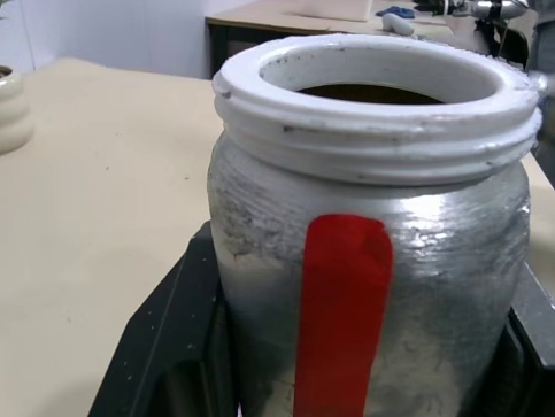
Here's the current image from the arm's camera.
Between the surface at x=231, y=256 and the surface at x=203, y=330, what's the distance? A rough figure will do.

1 centimetre

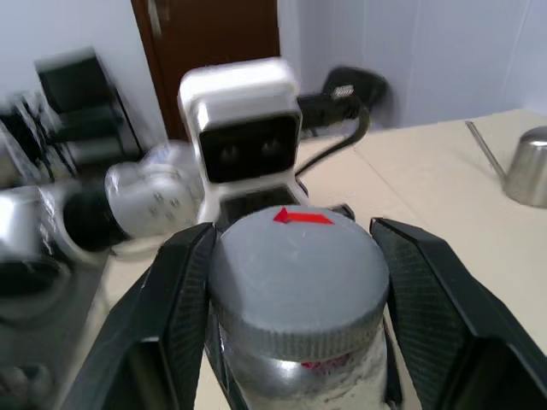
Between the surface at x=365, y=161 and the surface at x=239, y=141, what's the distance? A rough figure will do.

47 centimetres

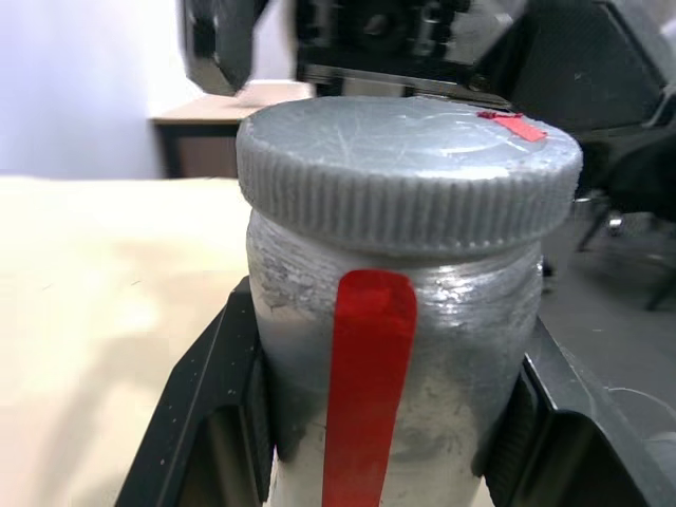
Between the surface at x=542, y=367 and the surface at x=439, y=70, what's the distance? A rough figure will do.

8 centimetres

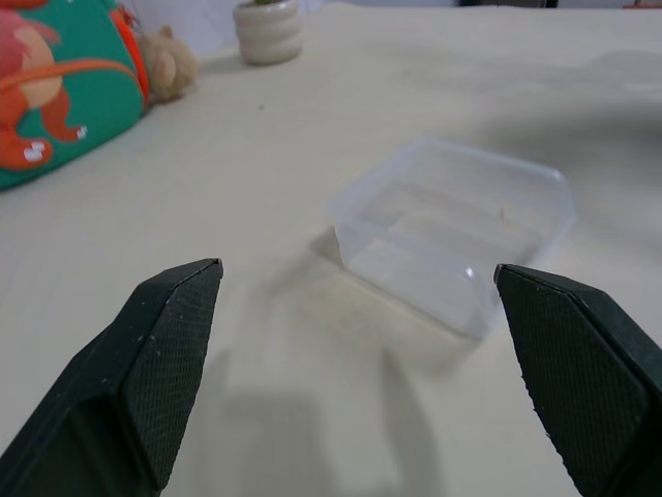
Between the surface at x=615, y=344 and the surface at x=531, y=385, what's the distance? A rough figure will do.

3 centimetres

